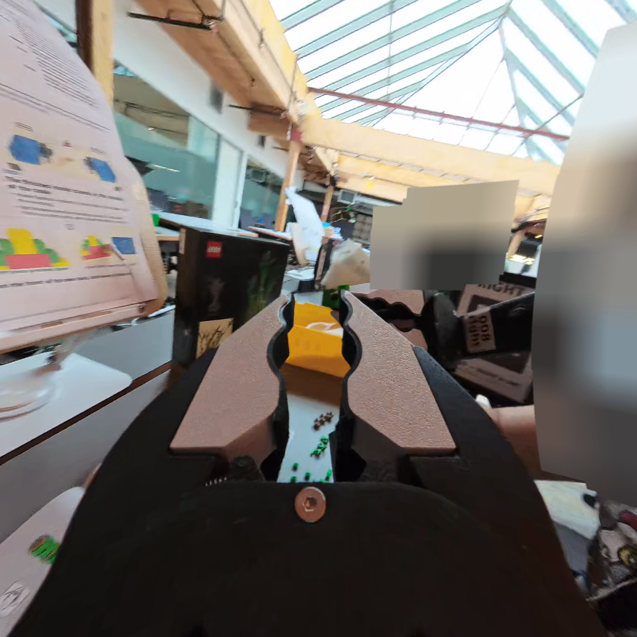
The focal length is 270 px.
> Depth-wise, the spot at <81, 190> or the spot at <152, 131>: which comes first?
spot at <81, 190>
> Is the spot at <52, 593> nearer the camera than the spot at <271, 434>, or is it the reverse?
spot at <52, 593>
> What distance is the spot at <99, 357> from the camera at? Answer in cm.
47.9
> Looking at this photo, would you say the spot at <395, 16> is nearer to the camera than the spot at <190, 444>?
Nope
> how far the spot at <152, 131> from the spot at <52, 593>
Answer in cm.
598.2
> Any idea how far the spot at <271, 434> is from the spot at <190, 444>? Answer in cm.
1.9
